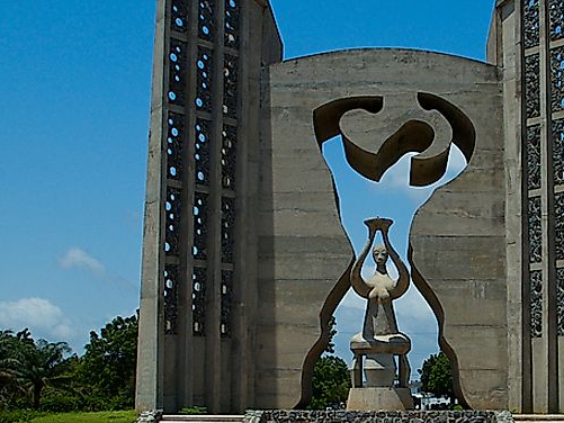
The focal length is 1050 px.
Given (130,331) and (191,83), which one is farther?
(130,331)

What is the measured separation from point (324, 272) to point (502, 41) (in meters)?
6.18

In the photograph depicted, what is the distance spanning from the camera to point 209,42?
21872 millimetres

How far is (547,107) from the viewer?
2052 centimetres

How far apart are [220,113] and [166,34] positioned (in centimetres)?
184

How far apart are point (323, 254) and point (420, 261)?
1972 mm

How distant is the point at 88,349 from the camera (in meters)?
47.3

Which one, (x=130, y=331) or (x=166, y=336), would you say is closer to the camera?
(x=166, y=336)

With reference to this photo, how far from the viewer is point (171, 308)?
20451 mm

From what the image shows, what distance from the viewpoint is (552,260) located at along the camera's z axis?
19.9 meters

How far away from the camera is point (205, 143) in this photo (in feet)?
70.0

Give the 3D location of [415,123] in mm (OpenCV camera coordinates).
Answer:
(2745, -1818, 21554)

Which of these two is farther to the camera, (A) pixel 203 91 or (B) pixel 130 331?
(B) pixel 130 331

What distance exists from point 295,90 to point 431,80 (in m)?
2.85

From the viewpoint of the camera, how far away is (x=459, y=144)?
2252 centimetres

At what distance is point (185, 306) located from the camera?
67.0ft

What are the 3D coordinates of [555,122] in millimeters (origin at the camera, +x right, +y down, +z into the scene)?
(5373, -1776, 20394)

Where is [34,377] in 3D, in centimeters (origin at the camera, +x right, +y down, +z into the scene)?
(-1006, 681, 4437)

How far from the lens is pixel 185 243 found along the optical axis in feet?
67.5

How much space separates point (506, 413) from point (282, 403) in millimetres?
4826

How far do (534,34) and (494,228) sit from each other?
4109mm
